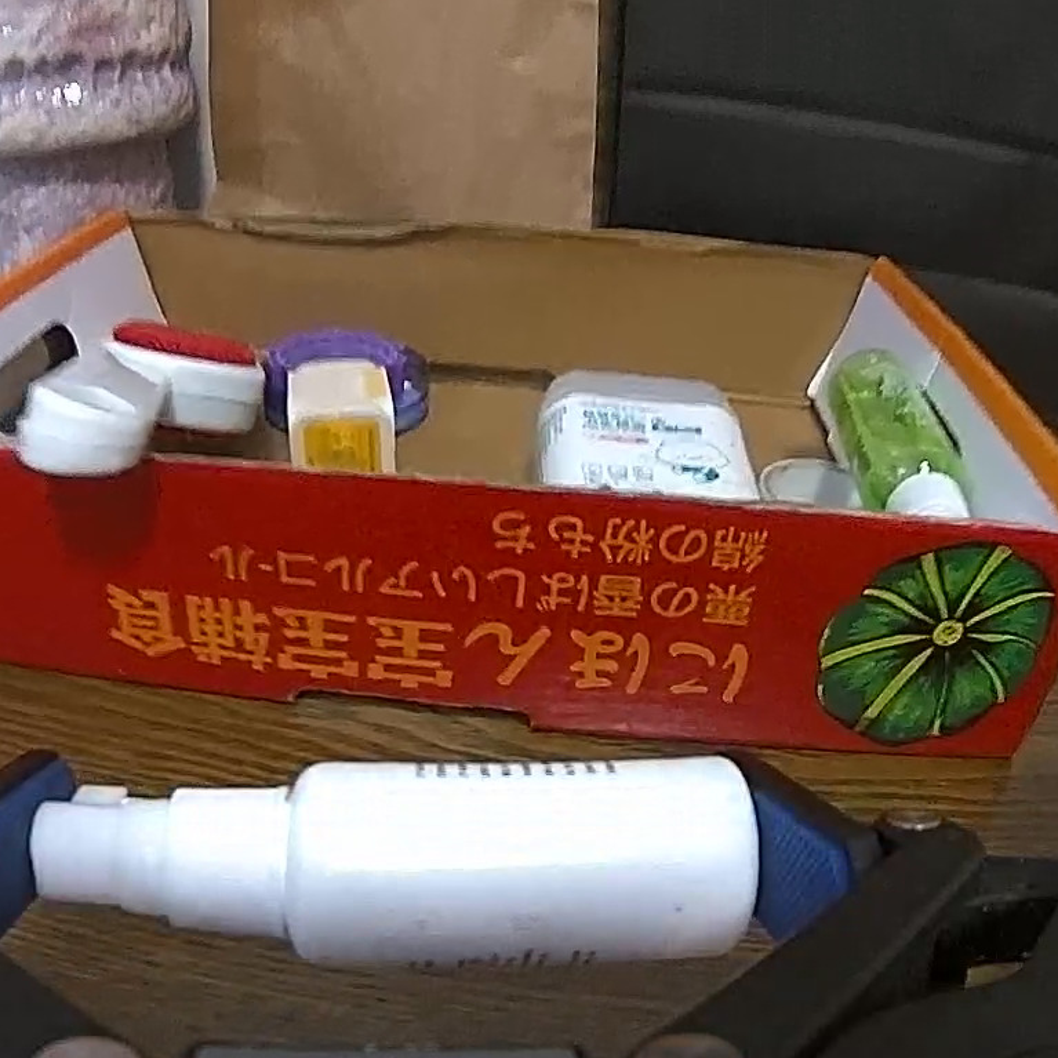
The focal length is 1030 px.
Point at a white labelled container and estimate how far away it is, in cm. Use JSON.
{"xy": [640, 433], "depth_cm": 28.9}
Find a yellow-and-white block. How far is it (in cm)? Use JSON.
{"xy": [342, 418], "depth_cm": 31.1}
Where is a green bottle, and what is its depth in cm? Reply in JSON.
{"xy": [895, 426], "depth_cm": 27.5}
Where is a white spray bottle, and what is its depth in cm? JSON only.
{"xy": [439, 866], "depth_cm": 11.4}
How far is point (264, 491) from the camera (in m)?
0.217
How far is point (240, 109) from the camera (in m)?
0.498
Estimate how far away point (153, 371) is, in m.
0.289
